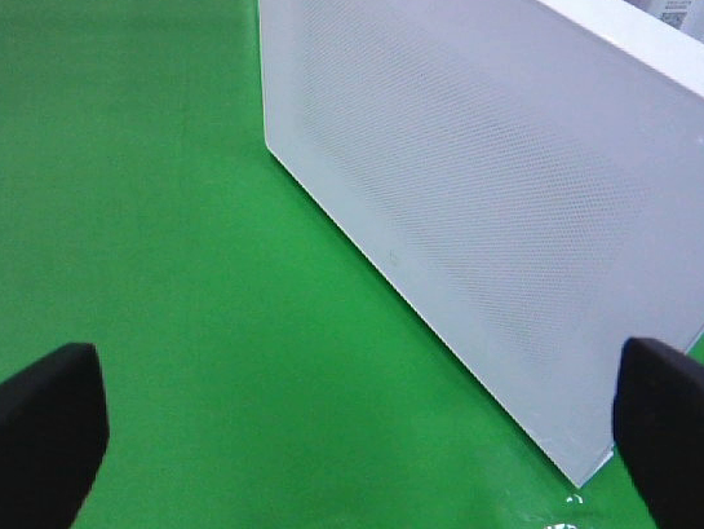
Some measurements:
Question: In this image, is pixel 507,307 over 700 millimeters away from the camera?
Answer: Nope

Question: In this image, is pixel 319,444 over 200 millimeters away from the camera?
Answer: Yep

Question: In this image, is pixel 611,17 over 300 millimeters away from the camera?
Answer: Nope

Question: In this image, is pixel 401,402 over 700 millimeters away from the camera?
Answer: Nope

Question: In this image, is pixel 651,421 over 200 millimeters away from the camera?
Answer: Nope

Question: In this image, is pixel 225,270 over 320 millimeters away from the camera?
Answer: Yep

